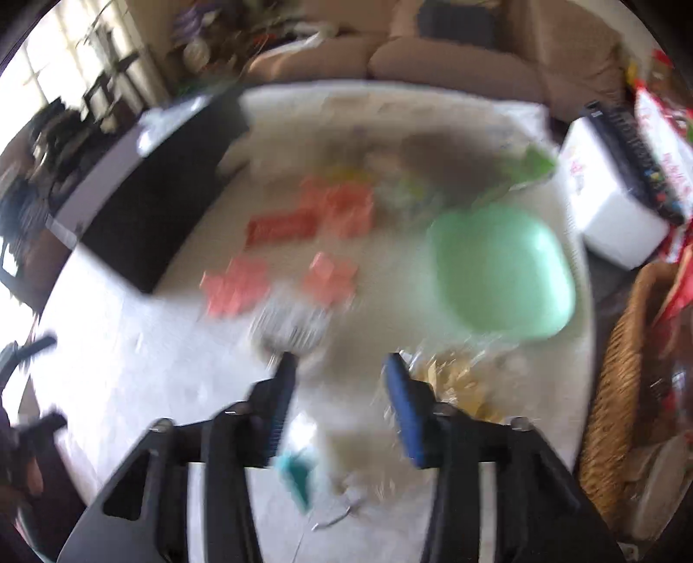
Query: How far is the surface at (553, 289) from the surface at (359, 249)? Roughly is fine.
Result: 7 inches.
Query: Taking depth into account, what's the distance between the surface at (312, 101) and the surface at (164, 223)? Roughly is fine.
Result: 14 inches.
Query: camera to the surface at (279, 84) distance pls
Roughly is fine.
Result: 34 inches.
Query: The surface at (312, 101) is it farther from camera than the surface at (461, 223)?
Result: Yes.
